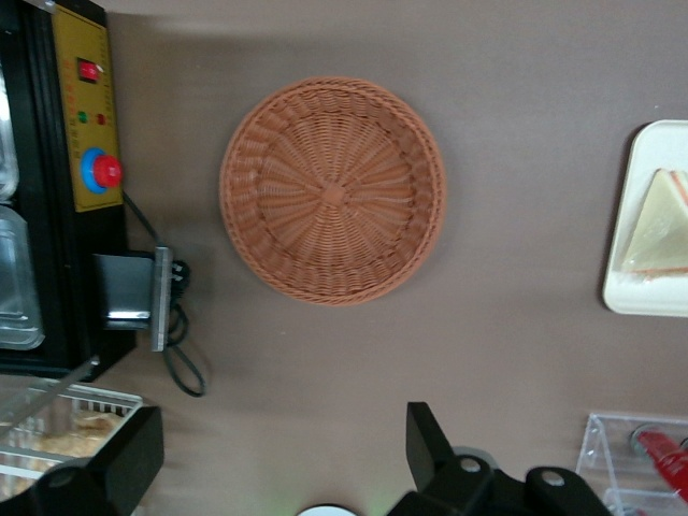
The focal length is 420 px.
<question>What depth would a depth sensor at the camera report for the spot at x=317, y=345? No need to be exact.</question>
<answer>Depth: 66 cm.</answer>
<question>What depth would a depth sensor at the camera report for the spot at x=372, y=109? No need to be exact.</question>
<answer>Depth: 53 cm.</answer>
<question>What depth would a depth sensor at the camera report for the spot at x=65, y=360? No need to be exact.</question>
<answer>Depth: 53 cm.</answer>
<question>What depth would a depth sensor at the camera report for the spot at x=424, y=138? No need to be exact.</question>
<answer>Depth: 51 cm.</answer>
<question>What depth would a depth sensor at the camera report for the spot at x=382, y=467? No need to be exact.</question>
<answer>Depth: 71 cm.</answer>
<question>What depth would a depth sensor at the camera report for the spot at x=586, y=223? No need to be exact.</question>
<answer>Depth: 58 cm.</answer>
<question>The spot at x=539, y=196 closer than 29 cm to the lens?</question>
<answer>No.</answer>
